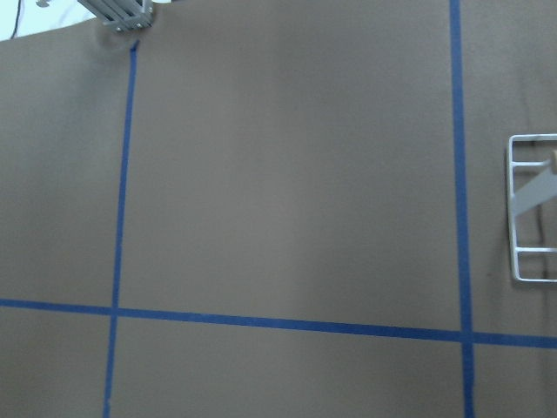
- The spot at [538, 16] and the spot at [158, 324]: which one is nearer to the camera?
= spot at [538, 16]
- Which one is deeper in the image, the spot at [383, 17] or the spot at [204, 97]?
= spot at [204, 97]
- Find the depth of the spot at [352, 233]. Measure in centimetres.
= 41.9
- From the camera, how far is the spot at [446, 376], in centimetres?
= 35.9
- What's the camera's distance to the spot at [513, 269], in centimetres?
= 35.4
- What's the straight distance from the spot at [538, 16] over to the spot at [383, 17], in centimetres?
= 15.1
